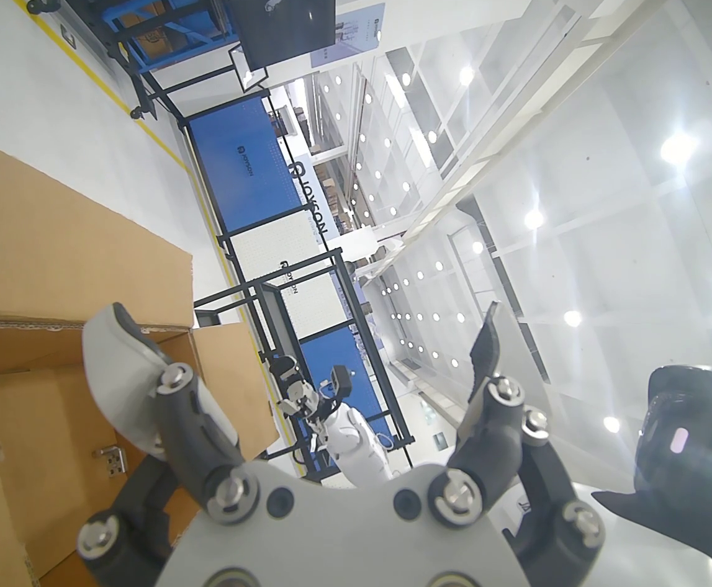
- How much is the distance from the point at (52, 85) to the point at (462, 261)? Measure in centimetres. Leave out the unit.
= 618.7
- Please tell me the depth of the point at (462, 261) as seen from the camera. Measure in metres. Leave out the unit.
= 6.210
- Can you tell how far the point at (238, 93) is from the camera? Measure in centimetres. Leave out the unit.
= 326.9
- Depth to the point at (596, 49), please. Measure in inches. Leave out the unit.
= 142.4
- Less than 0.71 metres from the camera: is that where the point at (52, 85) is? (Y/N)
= N.
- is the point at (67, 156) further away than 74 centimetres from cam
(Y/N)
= Y.
